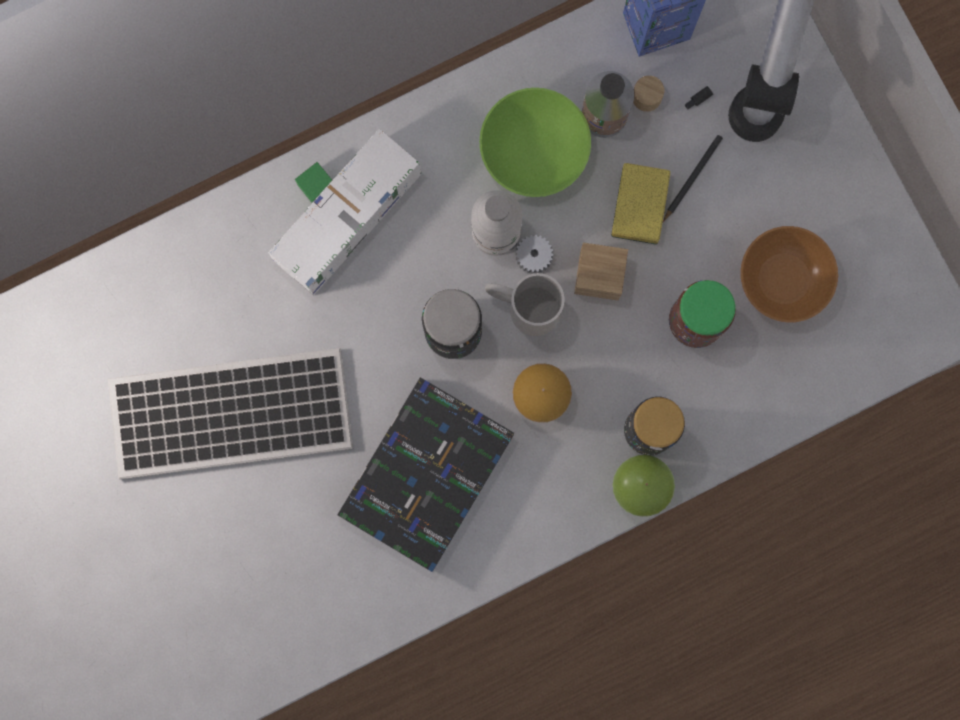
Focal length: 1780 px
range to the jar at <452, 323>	7.1 feet.
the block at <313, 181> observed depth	7.5 feet.
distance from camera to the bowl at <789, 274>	7.6 feet.
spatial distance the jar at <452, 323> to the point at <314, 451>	0.9 feet.
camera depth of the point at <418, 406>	7.4 feet.
